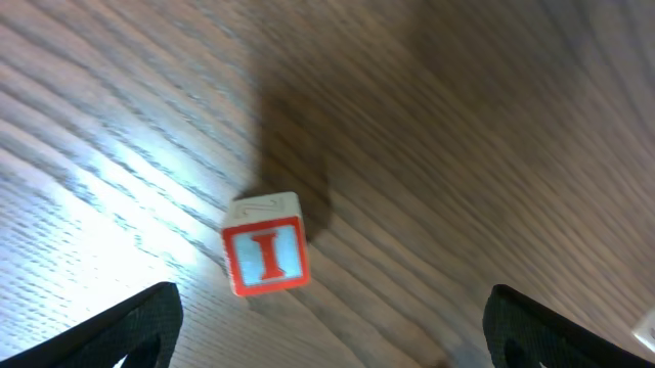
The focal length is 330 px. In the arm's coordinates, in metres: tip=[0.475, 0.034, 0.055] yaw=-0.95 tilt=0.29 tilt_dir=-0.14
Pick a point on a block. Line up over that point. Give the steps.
Block: at (264, 241)
Where the gripper would land: (310, 251)
Offset right in the picture: about -0.017 m
Offset up in the picture: about 0.004 m
Picture right, in the arm's axes = (cos(yaw), sin(yaw)) = (cos(-0.95), sin(-0.95)) = (0.582, -0.813)
Picture up, in the arm's axes = (-sin(yaw), cos(yaw)) = (0.813, 0.582)
Move = offset right * picture right + offset up * picture up = -0.017 * (0.582, -0.813) + 0.004 * (0.813, 0.582) = (-0.007, 0.016) m
Goal = tip + move = (0.475, 0.034) + (-0.007, 0.016) = (0.468, 0.050) m
Length of the move = sqrt((-0.007)^2 + 0.016^2) = 0.017 m
Already lined up (within 0.02 m)? 0.017 < 0.02, so yes
